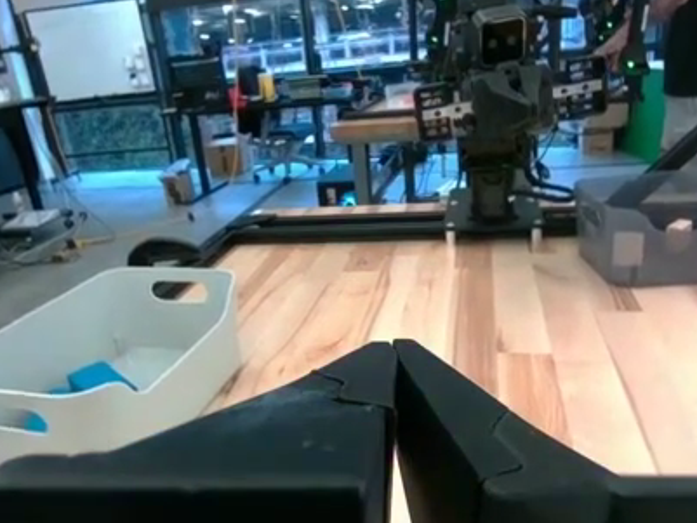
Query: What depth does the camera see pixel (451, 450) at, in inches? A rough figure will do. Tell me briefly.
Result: The distance from the camera to pixel (451, 450) is 3 in.
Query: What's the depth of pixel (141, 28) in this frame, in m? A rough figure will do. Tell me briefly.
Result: The z-distance from the camera to pixel (141, 28) is 4.48 m.
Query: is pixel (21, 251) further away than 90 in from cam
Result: Yes
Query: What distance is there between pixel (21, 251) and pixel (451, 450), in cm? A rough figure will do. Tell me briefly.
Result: The Euclidean distance from pixel (21, 251) to pixel (451, 450) measures 413 cm.
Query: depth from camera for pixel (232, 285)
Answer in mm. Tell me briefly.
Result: Pixel (232, 285) lies at roughly 454 mm from the camera.
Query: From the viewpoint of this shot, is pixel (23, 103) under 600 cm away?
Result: Yes
